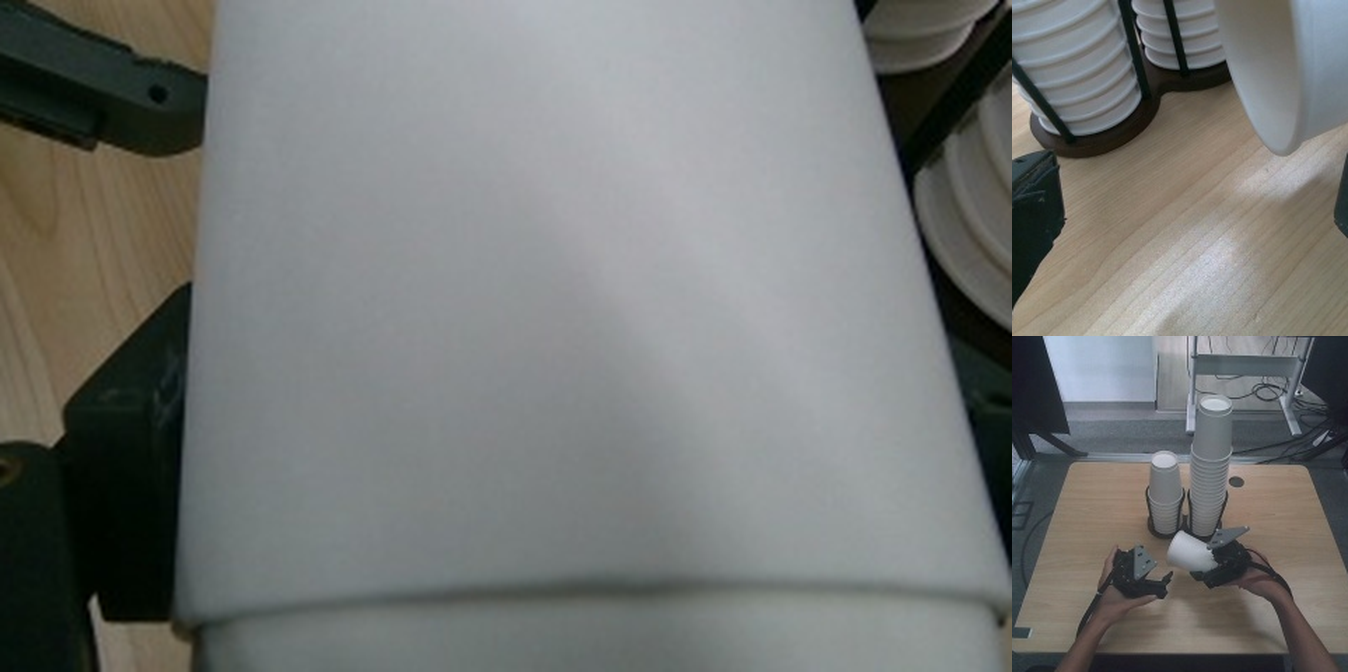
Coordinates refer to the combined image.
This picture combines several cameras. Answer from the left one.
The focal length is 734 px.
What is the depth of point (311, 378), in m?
0.06
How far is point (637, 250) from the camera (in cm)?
6.1
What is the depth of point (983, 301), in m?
0.17
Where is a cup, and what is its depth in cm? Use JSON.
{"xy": [570, 283], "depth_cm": 6.0}
